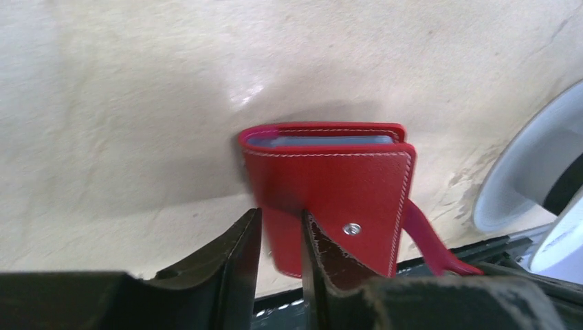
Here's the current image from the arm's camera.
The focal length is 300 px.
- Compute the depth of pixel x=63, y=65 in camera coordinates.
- 9.6 centimetres.
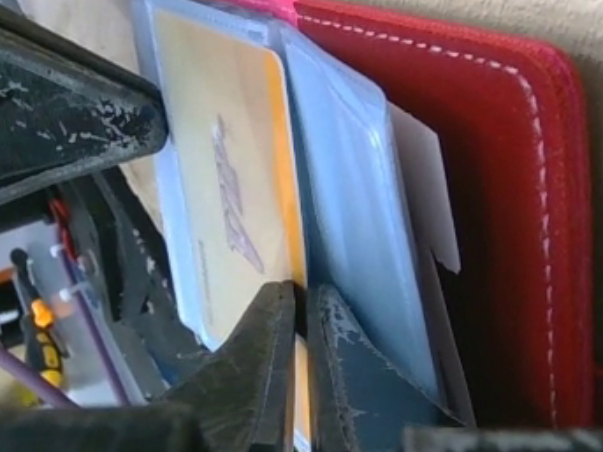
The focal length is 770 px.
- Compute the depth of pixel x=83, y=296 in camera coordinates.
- 48.3 centimetres.
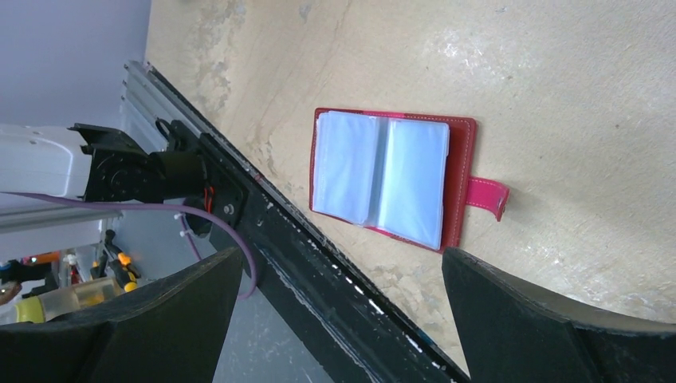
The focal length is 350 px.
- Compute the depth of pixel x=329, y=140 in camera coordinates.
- 32.0 centimetres.
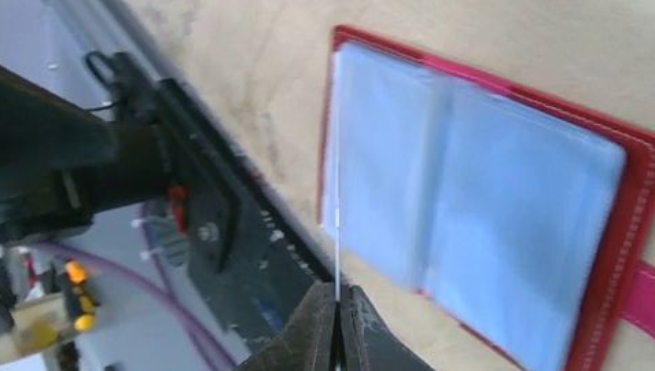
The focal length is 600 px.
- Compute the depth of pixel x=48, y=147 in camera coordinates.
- 21.2 centimetres.
